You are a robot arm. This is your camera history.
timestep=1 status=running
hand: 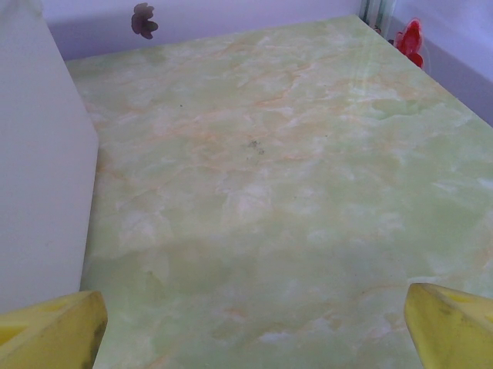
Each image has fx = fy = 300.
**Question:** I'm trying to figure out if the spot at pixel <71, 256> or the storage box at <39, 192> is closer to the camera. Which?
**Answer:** The storage box at <39, 192>.

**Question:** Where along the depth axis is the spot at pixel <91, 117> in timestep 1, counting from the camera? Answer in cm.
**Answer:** Approx. 28.7 centimetres.

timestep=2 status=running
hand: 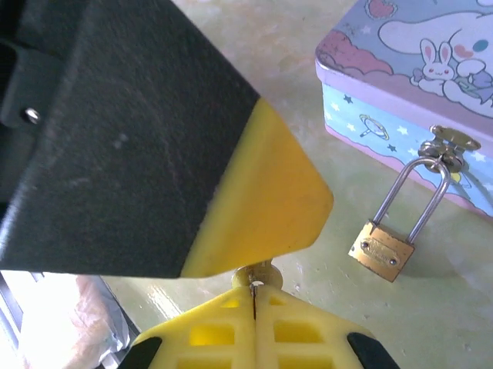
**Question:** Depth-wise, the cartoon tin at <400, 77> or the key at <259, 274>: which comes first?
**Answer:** The key.

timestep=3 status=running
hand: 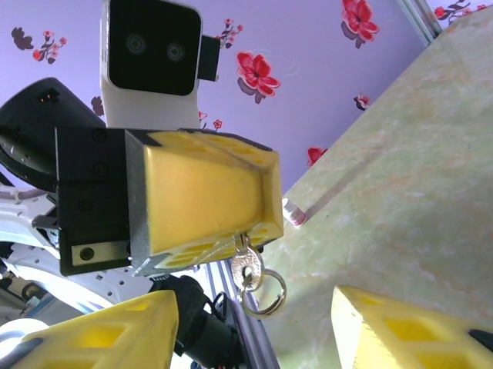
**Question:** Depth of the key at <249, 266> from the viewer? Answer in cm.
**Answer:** Approx. 9.0 centimetres.

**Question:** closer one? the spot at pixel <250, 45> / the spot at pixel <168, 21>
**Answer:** The spot at pixel <168, 21>.

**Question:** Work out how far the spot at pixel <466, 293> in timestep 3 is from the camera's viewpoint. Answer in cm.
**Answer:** Approx. 26.1 centimetres.

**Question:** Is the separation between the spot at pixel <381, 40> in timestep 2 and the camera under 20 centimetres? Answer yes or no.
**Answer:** Yes.

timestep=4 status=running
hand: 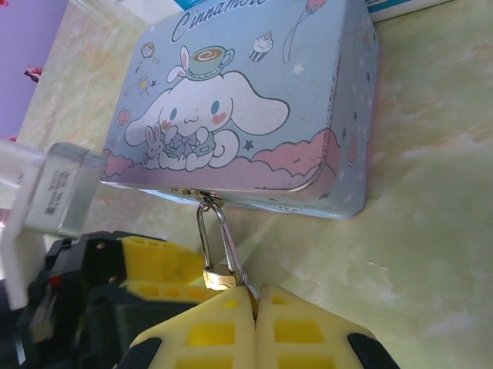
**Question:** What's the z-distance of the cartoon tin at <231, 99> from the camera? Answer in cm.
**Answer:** Approx. 15.8 centimetres.

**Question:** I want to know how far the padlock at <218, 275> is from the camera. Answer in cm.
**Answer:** Approx. 19.6 centimetres.

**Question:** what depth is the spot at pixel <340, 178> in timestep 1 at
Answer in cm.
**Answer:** Approx. 21.5 centimetres.

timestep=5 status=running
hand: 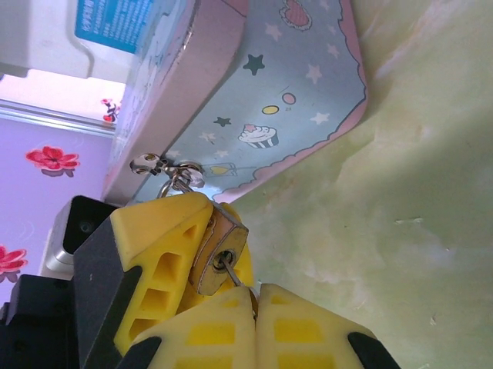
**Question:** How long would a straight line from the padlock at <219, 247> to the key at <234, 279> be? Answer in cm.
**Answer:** Approx. 1.6 centimetres.

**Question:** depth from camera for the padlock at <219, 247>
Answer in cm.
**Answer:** Approx. 10.8 centimetres.

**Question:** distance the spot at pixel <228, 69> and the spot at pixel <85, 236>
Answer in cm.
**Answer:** Approx. 13.0 centimetres.

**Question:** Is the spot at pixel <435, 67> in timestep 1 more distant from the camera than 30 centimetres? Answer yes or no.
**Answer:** Yes.

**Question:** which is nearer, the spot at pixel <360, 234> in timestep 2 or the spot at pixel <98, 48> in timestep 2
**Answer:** The spot at pixel <98, 48> in timestep 2.

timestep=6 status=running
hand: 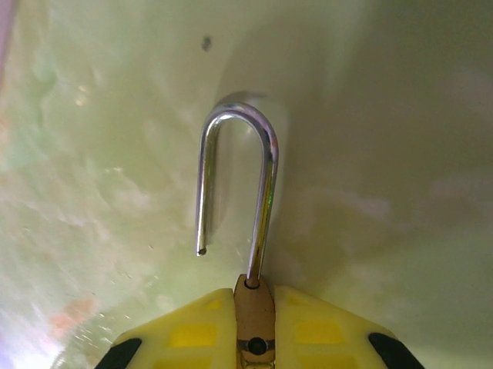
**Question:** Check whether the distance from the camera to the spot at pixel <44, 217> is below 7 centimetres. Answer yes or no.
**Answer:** No.

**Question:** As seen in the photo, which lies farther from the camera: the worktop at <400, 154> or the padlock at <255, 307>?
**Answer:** The padlock.

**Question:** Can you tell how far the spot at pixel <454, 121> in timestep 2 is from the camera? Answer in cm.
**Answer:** Approx. 13.5 centimetres.

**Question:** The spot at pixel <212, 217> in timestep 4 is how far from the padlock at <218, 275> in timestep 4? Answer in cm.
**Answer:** Approx. 5.7 centimetres.

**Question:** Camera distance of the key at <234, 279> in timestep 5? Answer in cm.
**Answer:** Approx. 11.4 centimetres.

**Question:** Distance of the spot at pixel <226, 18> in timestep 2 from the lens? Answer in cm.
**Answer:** Approx. 31.8 centimetres.

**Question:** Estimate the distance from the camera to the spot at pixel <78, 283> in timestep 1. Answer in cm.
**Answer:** Approx. 16.9 centimetres.

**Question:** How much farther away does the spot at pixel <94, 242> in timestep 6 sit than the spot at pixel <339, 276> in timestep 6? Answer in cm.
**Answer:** Approx. 5.8 centimetres.

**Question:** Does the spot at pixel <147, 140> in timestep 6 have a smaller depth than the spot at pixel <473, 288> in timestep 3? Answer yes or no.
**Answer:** Yes.

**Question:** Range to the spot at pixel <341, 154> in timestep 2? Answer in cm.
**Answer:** Approx. 22.3 centimetres.

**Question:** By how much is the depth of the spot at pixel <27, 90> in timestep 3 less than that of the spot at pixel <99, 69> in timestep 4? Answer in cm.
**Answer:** 27.8 centimetres.

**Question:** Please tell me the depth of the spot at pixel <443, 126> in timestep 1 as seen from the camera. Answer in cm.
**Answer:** Approx. 24.5 centimetres.

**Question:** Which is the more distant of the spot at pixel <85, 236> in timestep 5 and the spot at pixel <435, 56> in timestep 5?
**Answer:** The spot at pixel <85, 236> in timestep 5.

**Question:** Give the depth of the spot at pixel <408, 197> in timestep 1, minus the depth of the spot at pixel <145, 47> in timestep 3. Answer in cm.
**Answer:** 6.5 centimetres.

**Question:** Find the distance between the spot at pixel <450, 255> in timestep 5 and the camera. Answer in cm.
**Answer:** Approx. 9.9 centimetres.

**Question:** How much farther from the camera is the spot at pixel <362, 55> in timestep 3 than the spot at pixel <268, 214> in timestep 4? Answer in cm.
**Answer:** 50.2 centimetres.

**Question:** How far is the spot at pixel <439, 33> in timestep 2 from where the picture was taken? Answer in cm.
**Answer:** Approx. 15.5 centimetres.

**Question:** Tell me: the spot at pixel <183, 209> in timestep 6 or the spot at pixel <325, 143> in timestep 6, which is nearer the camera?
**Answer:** The spot at pixel <325, 143> in timestep 6.

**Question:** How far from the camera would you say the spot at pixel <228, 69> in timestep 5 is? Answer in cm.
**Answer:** Approx. 10.3 centimetres.

